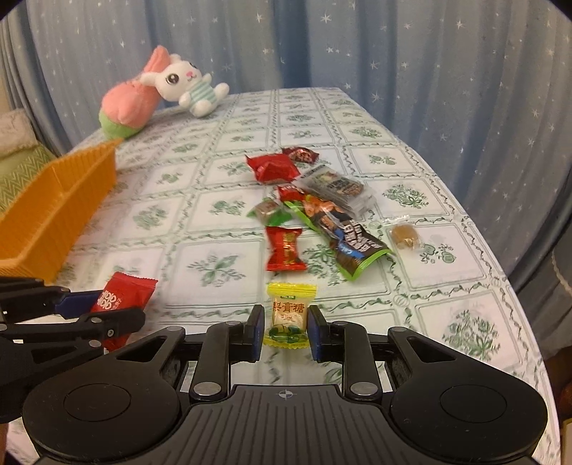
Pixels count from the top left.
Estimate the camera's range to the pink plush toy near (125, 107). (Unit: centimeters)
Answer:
~42.0 centimeters
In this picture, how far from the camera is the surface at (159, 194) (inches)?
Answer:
~12.7 inches
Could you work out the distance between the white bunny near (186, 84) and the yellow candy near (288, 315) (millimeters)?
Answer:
~553 millimeters
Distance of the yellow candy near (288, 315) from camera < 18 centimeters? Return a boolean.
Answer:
true
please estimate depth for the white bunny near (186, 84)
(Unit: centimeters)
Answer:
~47.1 centimeters
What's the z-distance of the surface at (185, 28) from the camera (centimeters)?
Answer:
~58.5 centimeters
